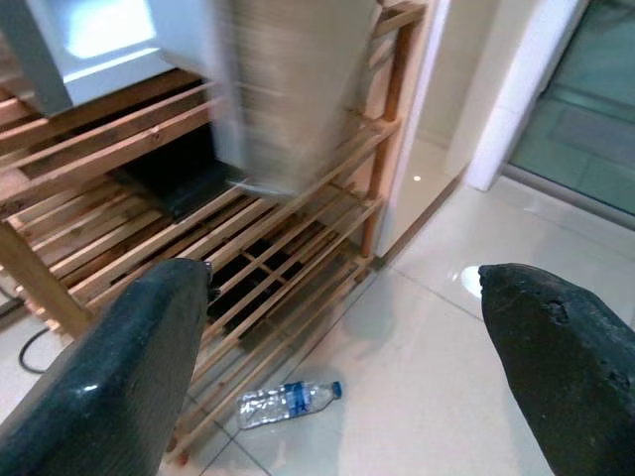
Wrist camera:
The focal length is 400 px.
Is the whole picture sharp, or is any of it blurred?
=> Parts of it are blurred, especially the pale boxy object near the top.
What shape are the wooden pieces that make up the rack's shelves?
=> Long, narrow slats
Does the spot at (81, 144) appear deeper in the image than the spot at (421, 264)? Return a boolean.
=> false
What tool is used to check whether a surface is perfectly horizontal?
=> A spirit level
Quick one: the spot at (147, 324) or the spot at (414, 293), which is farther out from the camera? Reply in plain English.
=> Farther: the spot at (414, 293)
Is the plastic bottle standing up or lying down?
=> Lying on its side
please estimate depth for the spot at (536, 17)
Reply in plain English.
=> That's 0.924 m.
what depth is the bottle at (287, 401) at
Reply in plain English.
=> Approximately 0.773 m.
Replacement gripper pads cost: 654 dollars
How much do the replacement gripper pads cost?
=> 654 dollars
